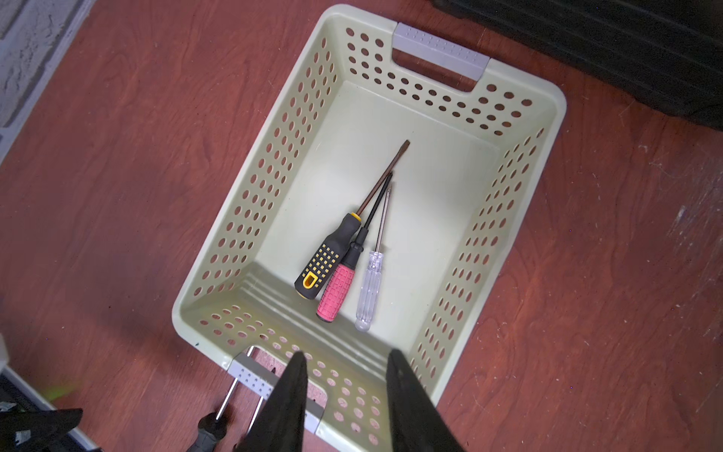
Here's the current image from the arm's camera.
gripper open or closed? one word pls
Open
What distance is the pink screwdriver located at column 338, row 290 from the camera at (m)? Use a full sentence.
The distance between the lens and the pink screwdriver located at column 338, row 290 is 0.254 m.
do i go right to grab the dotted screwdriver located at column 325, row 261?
no
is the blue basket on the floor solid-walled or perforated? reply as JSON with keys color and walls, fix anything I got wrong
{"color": "off-white", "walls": "perforated"}
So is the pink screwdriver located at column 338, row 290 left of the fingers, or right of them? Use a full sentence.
The pink screwdriver located at column 338, row 290 lies to the gripper's left.
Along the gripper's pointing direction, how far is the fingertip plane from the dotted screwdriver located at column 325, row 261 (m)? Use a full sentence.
The approach-axis offset between the TCP and the dotted screwdriver located at column 325, row 261 is 0.148 m.
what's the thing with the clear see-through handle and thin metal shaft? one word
Screwdriver
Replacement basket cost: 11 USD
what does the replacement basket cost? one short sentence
The replacement basket costs 11 USD.
